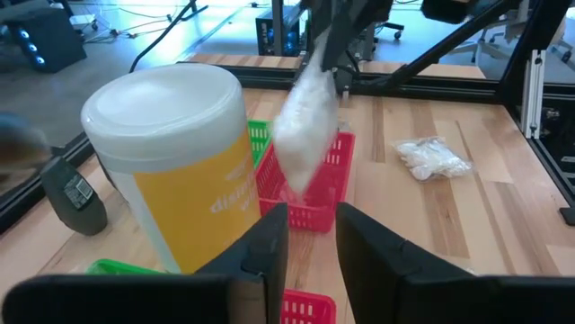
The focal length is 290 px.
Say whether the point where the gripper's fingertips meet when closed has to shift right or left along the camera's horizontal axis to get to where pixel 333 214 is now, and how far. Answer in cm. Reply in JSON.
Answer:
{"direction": "right", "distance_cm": 3.9}

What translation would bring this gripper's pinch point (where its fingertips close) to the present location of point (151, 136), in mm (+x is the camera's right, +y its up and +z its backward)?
(-90, 35, -57)

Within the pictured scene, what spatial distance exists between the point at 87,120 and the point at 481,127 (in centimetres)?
58.7

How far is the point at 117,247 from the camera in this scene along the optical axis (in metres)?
0.364

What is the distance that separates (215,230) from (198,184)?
0.052 m

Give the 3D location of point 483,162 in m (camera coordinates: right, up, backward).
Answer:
(0.304, 0.004, -0.452)

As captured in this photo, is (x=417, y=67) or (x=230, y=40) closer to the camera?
(x=417, y=67)

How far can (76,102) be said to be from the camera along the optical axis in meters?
2.646

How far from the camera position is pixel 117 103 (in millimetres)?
188

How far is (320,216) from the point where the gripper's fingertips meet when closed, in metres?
0.228

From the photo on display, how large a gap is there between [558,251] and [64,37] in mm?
4347

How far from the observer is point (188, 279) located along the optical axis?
0.034 meters

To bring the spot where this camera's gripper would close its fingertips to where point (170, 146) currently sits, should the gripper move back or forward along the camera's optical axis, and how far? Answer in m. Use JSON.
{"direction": "forward", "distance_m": 0.063}

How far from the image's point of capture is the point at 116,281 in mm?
34

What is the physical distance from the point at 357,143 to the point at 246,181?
312mm

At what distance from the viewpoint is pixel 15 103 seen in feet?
8.789

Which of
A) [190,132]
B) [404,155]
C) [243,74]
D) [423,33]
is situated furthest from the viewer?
[423,33]

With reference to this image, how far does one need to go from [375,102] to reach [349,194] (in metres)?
0.274

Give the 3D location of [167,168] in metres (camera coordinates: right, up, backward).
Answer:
(-0.075, -0.002, -0.180)

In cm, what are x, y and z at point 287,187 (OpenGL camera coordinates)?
(-0.2, -3.4, -43.0)

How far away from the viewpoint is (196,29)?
3881 mm

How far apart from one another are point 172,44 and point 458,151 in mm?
3708

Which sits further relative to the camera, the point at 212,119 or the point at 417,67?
the point at 417,67

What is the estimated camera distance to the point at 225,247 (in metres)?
0.251

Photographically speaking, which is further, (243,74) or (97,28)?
(97,28)

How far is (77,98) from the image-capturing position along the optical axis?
8.884 feet

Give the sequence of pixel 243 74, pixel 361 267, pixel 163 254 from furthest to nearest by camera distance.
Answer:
pixel 243 74 → pixel 163 254 → pixel 361 267
